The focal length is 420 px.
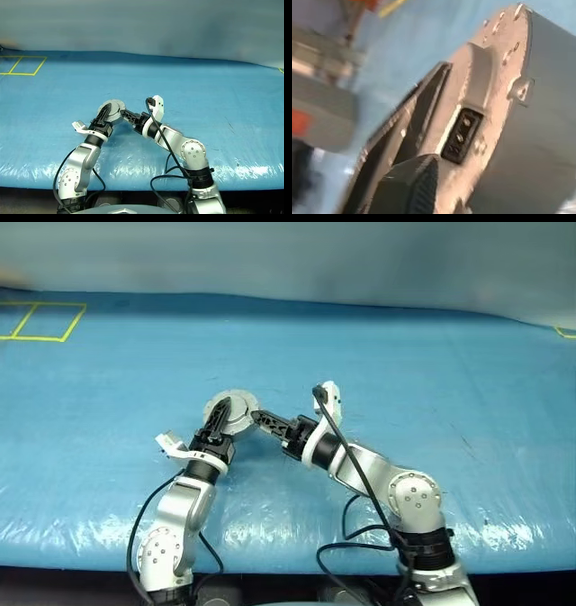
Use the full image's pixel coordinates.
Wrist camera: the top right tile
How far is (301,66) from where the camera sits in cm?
92.4

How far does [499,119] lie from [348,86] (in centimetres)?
86.2

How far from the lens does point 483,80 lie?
10.5 centimetres

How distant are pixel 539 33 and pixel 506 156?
0.103 feet

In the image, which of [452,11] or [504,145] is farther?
[452,11]

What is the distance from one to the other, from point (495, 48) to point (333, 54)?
2.736 feet

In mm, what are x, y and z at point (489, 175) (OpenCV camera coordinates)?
(12, 14, 86)

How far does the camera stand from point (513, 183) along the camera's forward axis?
87 mm

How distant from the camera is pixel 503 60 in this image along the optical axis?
104mm

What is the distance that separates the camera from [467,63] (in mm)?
113

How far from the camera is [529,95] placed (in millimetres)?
87

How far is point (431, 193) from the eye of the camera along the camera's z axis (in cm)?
8.3

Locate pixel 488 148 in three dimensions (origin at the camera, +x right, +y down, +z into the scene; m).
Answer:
(0.012, 0.009, 0.088)

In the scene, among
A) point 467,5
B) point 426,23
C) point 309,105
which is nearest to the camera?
point 467,5

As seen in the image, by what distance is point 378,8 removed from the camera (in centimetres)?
94.1

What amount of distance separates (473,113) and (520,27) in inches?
0.95

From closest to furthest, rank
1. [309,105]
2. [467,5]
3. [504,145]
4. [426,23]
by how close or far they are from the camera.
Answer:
[504,145] < [467,5] < [426,23] < [309,105]

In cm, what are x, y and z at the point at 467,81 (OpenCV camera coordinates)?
(0.9, -0.6, 10.5)

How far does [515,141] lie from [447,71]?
2.02 inches

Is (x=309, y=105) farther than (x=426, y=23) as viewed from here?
Yes

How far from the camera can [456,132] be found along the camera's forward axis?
0.10 m
